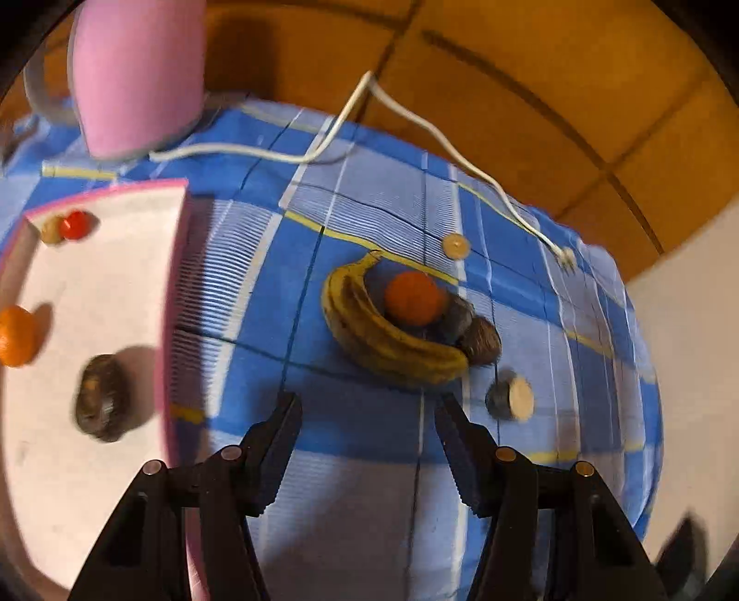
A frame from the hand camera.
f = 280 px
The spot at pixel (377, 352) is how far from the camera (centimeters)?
16.5 centimeters.
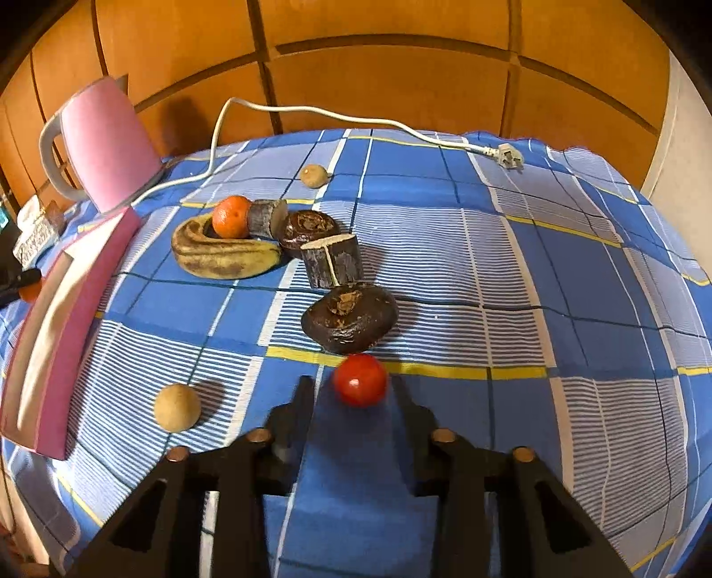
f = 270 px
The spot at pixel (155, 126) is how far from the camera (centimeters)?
35.5 centimeters.
